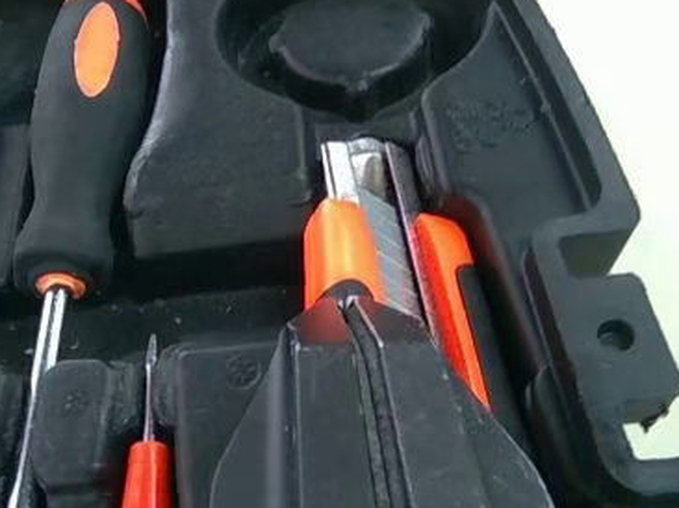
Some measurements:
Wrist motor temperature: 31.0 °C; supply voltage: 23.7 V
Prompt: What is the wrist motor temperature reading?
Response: 31.0 °C

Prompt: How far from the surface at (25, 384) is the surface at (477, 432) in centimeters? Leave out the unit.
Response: 7.7

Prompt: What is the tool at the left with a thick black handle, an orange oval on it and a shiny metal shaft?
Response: It is a screwdriver.

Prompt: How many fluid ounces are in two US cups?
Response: 16 fluid ounces

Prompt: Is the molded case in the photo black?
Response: Yes, it is black.

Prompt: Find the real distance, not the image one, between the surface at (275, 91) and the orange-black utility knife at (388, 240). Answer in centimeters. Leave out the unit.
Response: 5.1

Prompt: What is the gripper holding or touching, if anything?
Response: The gripper's tips appear to be at the orange part of a utility knife.

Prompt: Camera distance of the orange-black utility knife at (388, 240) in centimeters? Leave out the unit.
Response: 12.0

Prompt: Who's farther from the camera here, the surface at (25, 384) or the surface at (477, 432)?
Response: surface at (25, 384)

